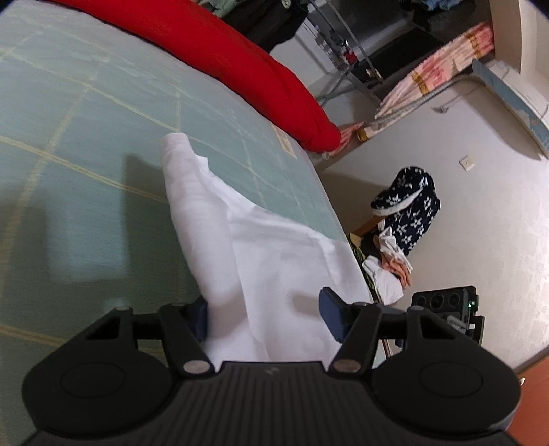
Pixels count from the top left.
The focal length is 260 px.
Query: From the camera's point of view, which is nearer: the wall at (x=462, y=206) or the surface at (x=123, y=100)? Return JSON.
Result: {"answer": "surface at (x=123, y=100)"}
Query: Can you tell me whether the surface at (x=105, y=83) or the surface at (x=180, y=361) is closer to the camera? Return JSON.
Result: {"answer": "surface at (x=180, y=361)"}
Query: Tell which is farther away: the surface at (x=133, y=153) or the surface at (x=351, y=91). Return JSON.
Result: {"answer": "surface at (x=351, y=91)"}
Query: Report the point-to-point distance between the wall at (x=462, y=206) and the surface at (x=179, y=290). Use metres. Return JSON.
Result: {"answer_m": 1.658}
